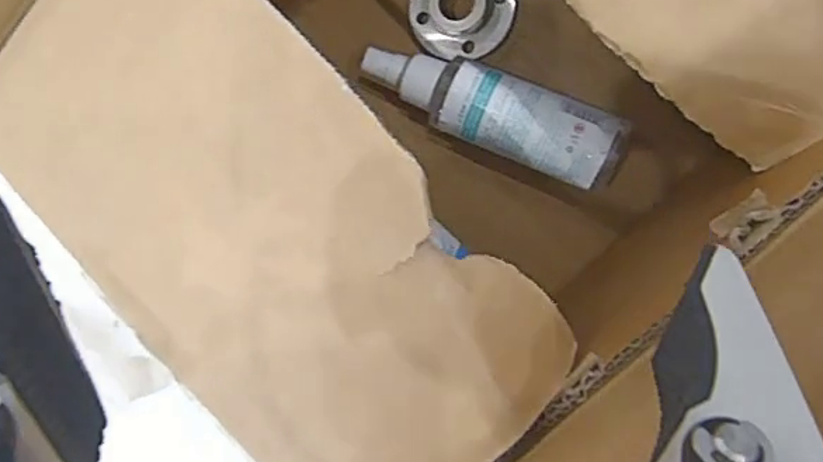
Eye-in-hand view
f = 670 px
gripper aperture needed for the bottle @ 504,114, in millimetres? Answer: Around 38mm, I'd say.
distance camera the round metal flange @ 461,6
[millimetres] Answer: 366mm, roughly.
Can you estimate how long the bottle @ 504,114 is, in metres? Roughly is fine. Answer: Maybe 0.14m.
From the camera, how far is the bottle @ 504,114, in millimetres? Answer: Maybe 330mm.
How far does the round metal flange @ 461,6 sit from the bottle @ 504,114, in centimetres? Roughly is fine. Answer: Around 8cm, point to point.
